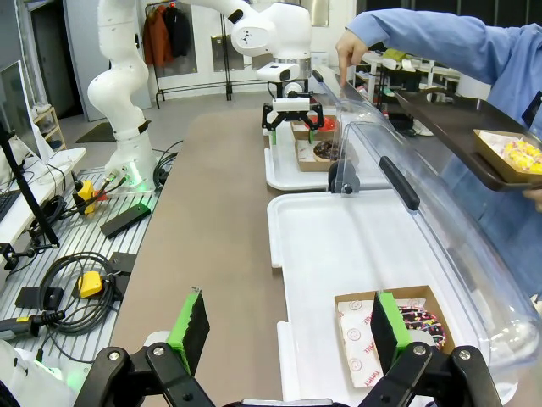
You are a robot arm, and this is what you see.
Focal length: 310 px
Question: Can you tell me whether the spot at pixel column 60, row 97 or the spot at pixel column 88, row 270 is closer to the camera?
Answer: spot at pixel column 88, row 270

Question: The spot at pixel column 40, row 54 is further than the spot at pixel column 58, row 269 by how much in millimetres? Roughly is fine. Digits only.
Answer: 2700

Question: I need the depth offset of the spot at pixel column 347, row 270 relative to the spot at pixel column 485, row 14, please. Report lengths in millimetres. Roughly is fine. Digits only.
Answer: -2702

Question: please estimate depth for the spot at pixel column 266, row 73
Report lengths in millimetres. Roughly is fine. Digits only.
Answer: 608

